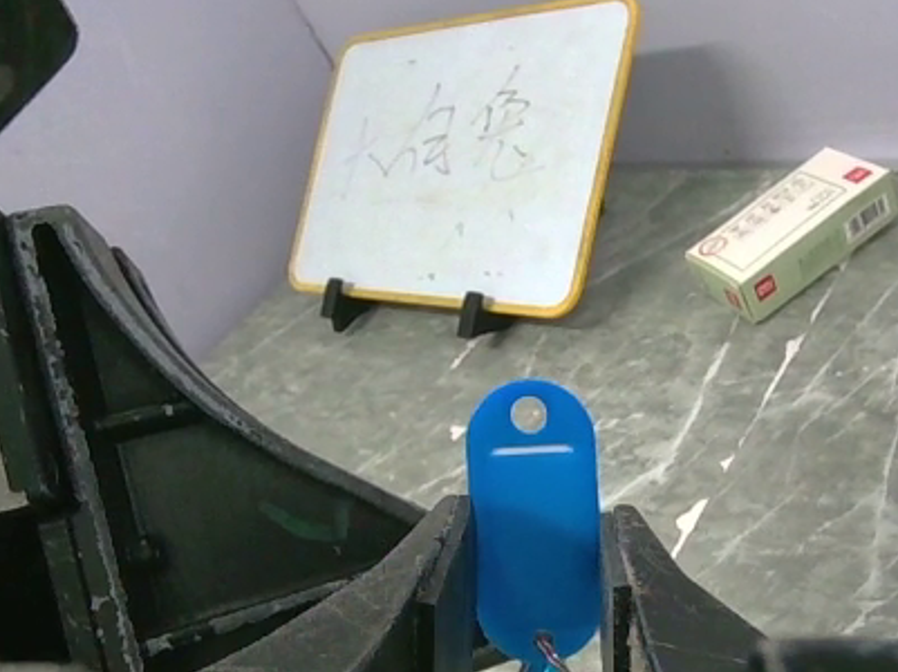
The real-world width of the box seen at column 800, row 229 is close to 6 centimeters.
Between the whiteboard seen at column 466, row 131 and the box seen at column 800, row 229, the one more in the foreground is the box.
